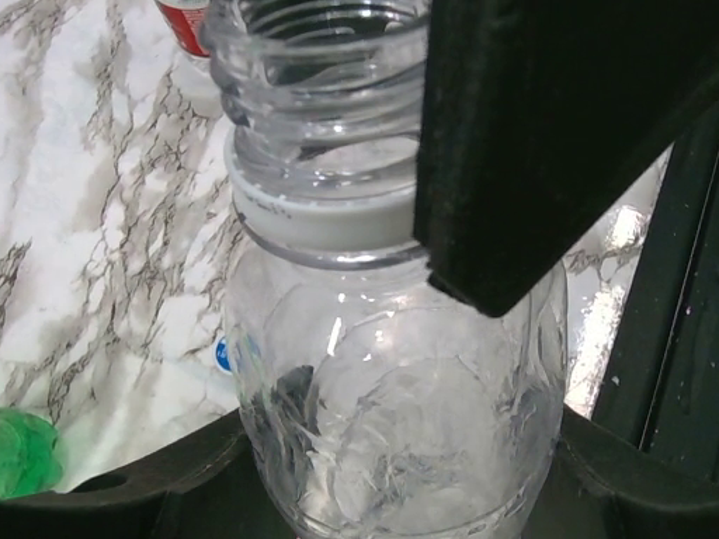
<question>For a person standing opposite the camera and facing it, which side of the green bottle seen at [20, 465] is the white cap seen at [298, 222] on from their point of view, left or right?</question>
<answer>Left.</answer>
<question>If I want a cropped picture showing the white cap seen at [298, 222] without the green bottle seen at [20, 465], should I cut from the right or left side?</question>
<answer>Left.</answer>
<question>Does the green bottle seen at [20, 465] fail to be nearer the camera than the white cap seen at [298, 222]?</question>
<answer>Yes.</answer>
